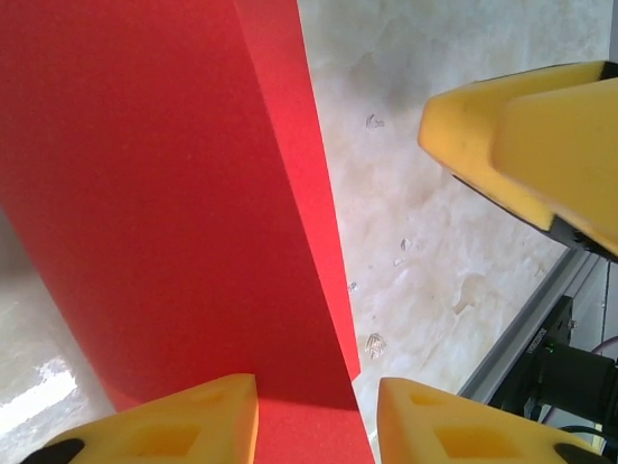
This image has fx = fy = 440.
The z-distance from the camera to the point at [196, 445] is 6 centimetres.
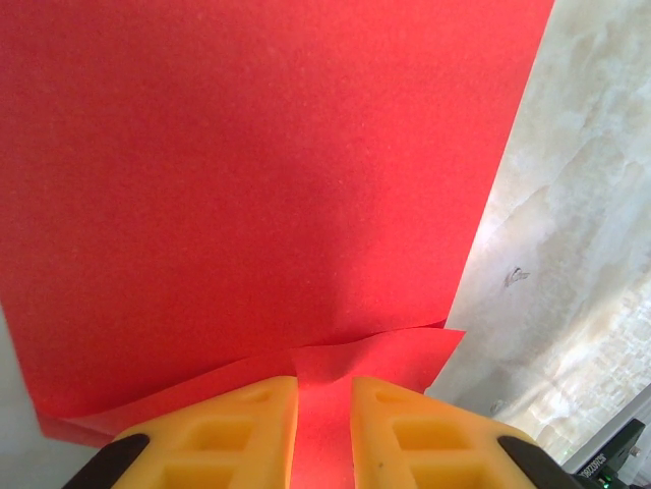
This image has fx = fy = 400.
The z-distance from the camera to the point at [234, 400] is 8 centimetres.
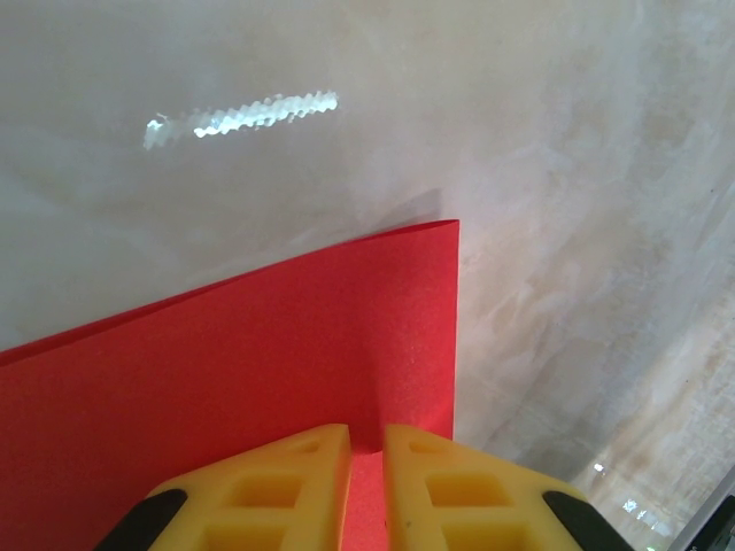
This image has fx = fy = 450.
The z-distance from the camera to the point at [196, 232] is 6 centimetres.
